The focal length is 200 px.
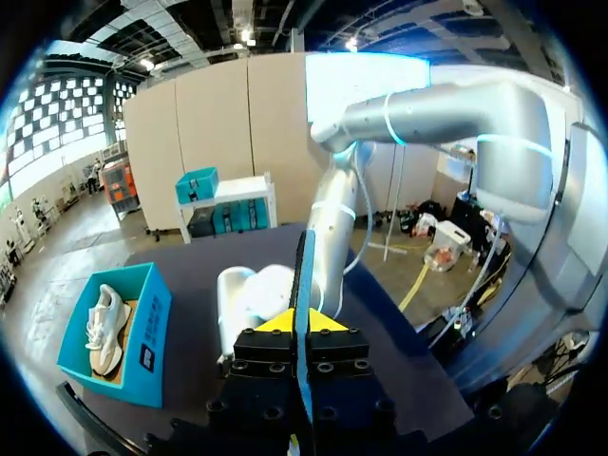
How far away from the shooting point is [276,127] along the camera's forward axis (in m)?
1.644

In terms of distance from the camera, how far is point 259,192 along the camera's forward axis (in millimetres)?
1424

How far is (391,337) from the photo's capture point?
0.415 m

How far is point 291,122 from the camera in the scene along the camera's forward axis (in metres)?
1.625

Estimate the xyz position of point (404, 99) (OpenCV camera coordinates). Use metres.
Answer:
(0.159, -0.208, 0.232)

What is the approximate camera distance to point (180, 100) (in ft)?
4.525

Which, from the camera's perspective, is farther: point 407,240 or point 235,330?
point 407,240

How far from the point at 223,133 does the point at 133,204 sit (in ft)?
9.737

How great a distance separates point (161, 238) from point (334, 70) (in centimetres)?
270.5

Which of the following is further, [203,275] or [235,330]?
[203,275]

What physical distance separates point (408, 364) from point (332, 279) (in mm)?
290

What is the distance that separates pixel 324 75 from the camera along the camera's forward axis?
122.8cm

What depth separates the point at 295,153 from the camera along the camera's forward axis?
5.863 feet

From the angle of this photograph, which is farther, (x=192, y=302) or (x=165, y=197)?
(x=165, y=197)

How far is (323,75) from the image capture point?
4.034ft

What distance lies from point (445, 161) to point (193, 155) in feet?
10.012

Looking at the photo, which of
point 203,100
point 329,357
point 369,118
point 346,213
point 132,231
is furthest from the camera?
point 132,231

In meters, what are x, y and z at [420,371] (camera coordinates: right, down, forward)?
(0.272, 0.320, 0.319)

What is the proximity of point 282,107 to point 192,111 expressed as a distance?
0.888 metres

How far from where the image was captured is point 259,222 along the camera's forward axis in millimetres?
1619

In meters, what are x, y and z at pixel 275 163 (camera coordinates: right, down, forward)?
(-0.249, -0.655, 1.825)

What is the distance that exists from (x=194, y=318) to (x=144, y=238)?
261.0 centimetres

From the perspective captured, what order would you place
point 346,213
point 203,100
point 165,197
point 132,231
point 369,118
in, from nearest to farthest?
point 369,118 < point 346,213 < point 203,100 < point 165,197 < point 132,231
